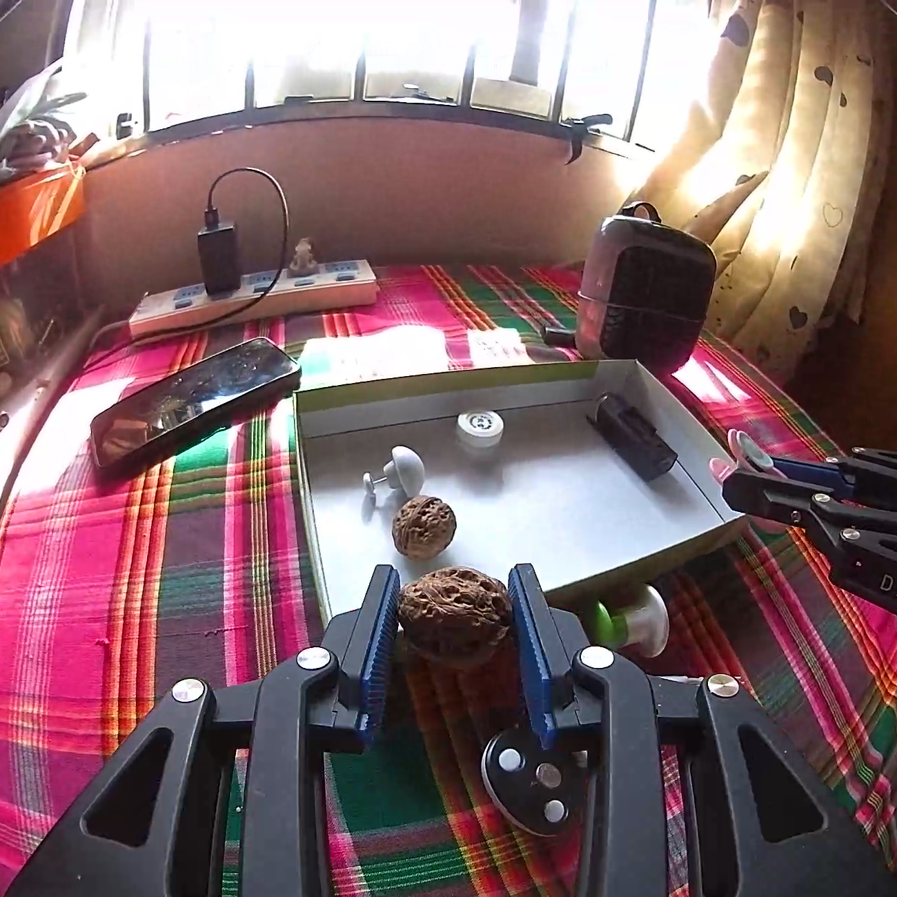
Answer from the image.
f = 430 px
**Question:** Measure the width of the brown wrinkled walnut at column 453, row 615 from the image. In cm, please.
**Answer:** Maybe 2.9 cm.

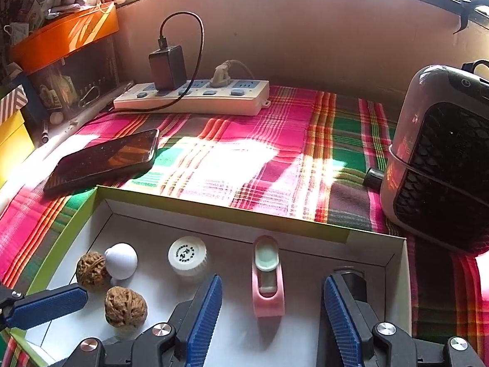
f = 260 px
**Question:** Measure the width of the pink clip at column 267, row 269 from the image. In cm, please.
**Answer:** Maybe 1.7 cm.

